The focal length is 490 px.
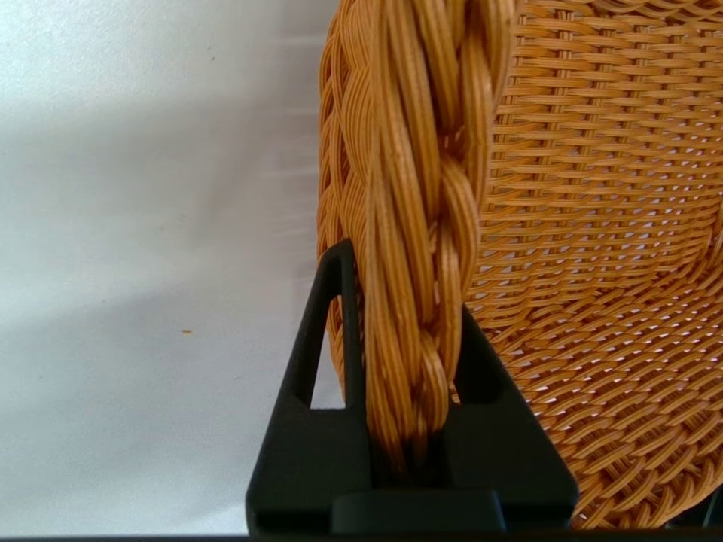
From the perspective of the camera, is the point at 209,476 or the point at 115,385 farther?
the point at 209,476

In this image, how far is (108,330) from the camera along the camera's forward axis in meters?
0.150

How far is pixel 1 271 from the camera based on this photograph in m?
0.130

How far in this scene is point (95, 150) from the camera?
133 mm

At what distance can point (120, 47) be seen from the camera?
129mm

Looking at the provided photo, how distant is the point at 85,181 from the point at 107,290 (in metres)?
0.034

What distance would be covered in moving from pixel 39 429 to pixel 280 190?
10.9 centimetres

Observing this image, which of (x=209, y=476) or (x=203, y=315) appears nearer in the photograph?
(x=203, y=315)

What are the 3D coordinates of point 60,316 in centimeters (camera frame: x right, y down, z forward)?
(-9.0, 1.4, 14.2)

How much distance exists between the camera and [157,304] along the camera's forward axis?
0.156 m

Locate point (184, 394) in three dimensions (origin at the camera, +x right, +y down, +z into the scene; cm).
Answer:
(-6.3, 4.4, 17.1)

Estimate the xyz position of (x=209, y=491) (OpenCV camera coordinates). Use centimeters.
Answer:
(-6.1, 8.8, 19.0)

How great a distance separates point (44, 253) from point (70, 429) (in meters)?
0.060

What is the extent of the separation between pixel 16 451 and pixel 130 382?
3.9 cm

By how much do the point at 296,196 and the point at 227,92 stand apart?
41 mm

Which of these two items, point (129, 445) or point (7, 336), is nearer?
point (7, 336)

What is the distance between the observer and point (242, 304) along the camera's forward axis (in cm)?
17.2

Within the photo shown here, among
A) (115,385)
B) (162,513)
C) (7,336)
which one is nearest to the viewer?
(7,336)

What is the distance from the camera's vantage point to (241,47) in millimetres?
144

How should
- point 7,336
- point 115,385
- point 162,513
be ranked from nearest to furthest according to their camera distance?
1. point 7,336
2. point 115,385
3. point 162,513

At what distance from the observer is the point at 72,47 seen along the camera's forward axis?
12.3 centimetres

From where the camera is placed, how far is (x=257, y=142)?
0.156 meters

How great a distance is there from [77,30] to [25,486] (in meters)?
0.140
